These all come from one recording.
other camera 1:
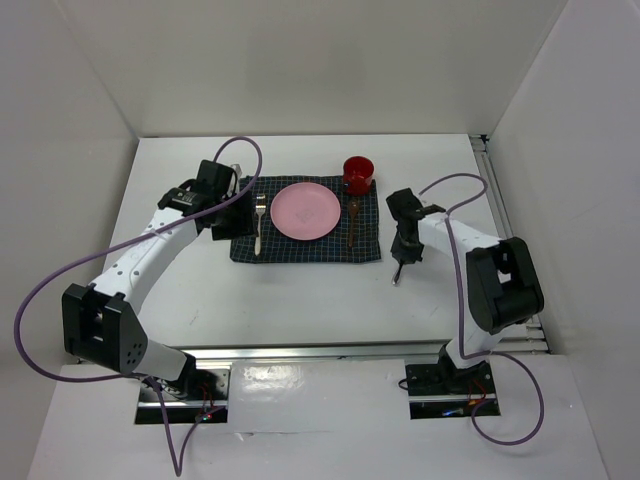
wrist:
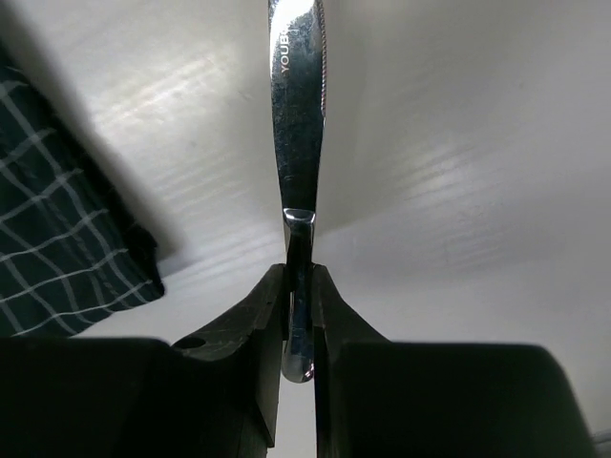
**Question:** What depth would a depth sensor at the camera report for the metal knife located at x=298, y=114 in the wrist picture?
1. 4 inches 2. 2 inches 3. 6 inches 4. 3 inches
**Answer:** 1

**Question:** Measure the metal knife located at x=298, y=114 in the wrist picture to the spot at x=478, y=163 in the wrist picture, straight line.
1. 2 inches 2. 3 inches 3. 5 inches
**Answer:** 2

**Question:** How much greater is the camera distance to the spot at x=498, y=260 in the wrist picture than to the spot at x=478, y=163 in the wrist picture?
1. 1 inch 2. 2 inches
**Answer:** 1

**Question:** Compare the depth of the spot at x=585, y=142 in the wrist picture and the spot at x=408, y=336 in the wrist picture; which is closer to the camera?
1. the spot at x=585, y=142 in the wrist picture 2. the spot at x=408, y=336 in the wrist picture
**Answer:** 1

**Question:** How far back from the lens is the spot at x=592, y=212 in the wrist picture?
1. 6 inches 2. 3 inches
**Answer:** 1

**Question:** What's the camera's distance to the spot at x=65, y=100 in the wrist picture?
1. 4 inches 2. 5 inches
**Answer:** 2

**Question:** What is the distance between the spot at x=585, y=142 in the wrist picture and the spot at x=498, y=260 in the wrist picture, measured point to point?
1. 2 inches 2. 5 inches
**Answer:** 1

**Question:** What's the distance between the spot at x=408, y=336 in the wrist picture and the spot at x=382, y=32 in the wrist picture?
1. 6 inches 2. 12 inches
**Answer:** 1

